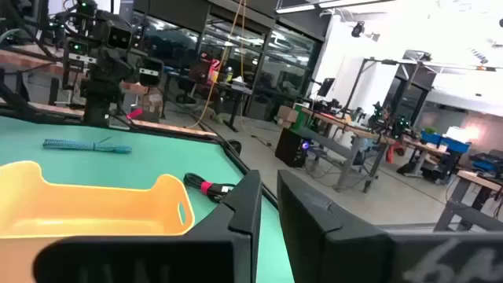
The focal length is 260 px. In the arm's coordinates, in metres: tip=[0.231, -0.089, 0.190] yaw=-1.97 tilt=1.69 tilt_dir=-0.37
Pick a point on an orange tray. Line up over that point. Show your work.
Orange tray: pixel (51, 211)
Where the gripper would land: below the image
Gap right in the image ≈ -0.218 m
Gap up in the image ≈ 0.197 m
Image right, in the arm's axes = (cos(yaw), sin(yaw)) = (cos(-1.97), sin(-1.97)) = (-0.389, -0.921)
Image up, in the arm's axes = (-sin(yaw), cos(yaw)) = (0.921, -0.389)
Move = gap right × image right + gap up × image up = -0.218 × (-0.389, -0.921) + 0.197 × (0.921, -0.389) = (0.266, 0.124) m
Target = tip + move = (0.231, -0.089) + (0.266, 0.124) = (0.497, 0.035) m
Length of the move = √(0.266² + 0.124²) = 0.293 m
Lined up before moving (within 0.02 m)? 0.293 ≥ 0.02, so no
